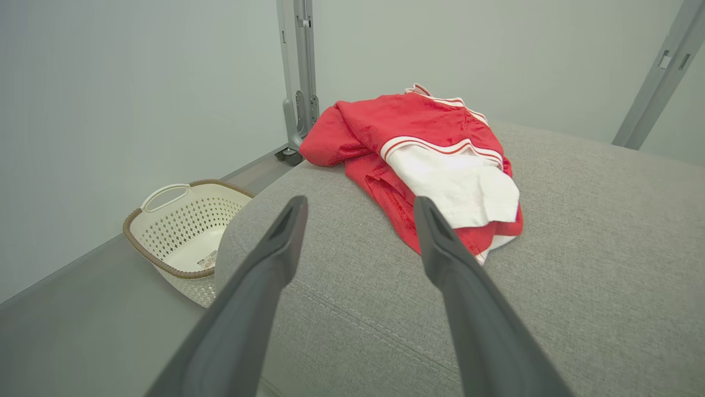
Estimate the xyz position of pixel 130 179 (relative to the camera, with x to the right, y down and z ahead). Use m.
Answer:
(-0.506, -0.023, 0.598)

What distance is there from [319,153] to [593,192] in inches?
12.64

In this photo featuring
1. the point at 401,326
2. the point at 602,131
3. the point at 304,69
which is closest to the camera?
the point at 401,326

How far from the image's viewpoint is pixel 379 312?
210 millimetres

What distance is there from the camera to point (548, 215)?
0.883ft

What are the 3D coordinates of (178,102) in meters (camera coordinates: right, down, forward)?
(-0.417, -0.208, 0.636)

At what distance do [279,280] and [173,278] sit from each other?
0.518 m

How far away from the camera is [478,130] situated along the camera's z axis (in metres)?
0.322

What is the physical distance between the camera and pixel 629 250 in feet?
0.761

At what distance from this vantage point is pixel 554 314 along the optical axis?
19.7 centimetres

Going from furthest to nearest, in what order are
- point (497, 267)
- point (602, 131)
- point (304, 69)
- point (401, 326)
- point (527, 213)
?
point (304, 69), point (602, 131), point (527, 213), point (497, 267), point (401, 326)

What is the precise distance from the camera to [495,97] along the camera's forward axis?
0.770 m

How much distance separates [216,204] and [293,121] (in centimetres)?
43.6

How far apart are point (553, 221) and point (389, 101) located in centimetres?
23.1

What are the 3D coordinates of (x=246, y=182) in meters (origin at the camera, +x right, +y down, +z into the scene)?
(-0.370, -0.026, 0.940)

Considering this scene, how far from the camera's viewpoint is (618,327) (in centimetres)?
18.6

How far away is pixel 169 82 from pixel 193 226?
35.9cm

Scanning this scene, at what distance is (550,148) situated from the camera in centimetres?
38.8

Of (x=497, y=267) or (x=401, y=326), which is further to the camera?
(x=497, y=267)

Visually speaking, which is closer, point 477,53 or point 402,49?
point 477,53

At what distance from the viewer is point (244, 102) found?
2.629 ft

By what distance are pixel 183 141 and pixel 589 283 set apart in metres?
0.802

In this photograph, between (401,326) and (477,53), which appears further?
(477,53)
